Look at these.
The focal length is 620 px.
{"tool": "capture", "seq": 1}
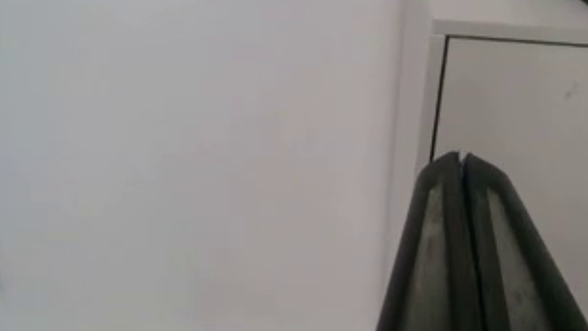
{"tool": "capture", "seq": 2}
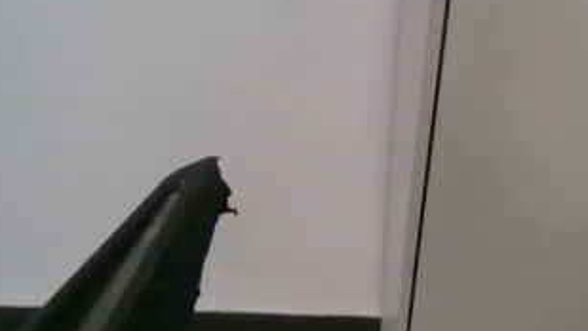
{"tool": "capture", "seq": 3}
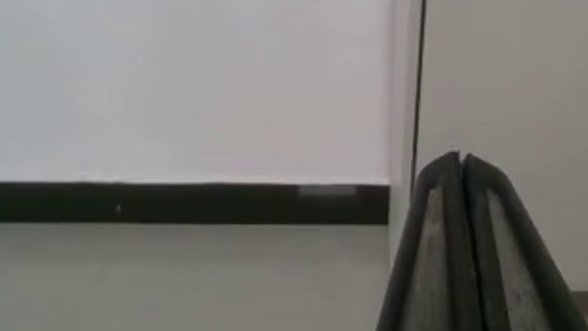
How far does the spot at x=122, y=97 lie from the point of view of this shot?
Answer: approximately 0.798m
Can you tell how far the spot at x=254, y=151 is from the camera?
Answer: approximately 0.820m
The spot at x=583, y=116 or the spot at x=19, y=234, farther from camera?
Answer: the spot at x=19, y=234
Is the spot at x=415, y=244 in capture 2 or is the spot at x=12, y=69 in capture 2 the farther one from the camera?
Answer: the spot at x=12, y=69 in capture 2
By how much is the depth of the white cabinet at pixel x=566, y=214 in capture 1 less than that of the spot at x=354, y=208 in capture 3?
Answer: 0.432m
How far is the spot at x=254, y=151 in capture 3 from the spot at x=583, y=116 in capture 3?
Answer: approximately 0.445m
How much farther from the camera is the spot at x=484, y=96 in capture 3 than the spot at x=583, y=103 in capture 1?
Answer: 0.116m
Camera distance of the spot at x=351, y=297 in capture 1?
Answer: approximately 0.849m
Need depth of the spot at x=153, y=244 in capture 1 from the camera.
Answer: approximately 0.822m
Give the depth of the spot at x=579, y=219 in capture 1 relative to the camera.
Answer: approximately 0.412m
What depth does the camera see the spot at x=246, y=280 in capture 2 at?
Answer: approximately 0.838m
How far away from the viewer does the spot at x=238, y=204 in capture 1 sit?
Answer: approximately 0.773m
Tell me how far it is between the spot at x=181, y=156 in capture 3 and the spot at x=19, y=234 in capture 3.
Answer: approximately 0.245m
